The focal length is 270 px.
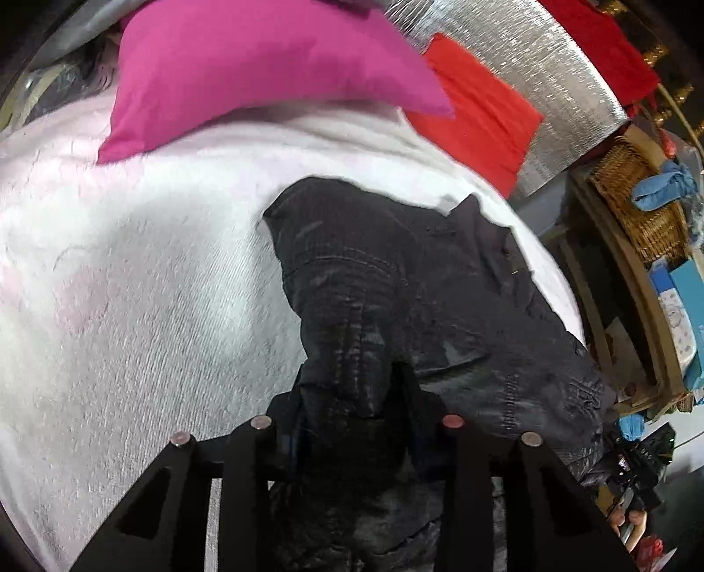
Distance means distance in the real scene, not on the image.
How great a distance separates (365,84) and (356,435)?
11.17 inches

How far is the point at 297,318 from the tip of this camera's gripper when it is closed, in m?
0.047

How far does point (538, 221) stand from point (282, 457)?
1184mm

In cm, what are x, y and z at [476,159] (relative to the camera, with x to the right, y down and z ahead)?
(29.3, -33.6, 52.4)

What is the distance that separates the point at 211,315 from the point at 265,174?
0.129 meters

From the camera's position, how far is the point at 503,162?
1.802 ft

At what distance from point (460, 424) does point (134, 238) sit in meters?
0.185

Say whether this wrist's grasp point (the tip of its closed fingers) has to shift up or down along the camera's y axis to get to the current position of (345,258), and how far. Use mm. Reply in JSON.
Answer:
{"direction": "up", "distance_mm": 56}

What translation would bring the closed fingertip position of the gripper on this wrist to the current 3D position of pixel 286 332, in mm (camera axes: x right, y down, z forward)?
(-36, -18, 17)

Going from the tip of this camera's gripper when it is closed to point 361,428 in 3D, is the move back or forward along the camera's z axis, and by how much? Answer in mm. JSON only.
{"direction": "back", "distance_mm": 35}

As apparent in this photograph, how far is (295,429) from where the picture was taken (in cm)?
8.0

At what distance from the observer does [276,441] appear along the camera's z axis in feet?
0.245

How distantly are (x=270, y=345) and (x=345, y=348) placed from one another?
0.175 ft

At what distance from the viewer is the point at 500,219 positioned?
449 millimetres

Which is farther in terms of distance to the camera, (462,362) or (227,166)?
(227,166)

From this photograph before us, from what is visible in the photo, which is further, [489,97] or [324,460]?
[489,97]

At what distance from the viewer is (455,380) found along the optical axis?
0.148 meters

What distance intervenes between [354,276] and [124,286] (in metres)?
0.124

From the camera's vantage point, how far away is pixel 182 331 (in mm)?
117

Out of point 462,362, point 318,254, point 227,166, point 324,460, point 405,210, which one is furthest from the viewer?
point 405,210

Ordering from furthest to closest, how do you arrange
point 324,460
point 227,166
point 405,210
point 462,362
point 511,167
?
point 511,167
point 405,210
point 227,166
point 462,362
point 324,460

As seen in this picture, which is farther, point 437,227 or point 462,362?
point 437,227

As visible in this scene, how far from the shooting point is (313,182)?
0.167 meters

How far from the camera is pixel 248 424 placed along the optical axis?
76mm

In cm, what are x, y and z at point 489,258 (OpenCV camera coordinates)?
(14.6, -4.7, 25.9)

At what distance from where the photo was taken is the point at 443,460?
0.065 m

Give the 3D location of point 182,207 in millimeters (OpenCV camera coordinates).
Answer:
(-110, -62, 144)
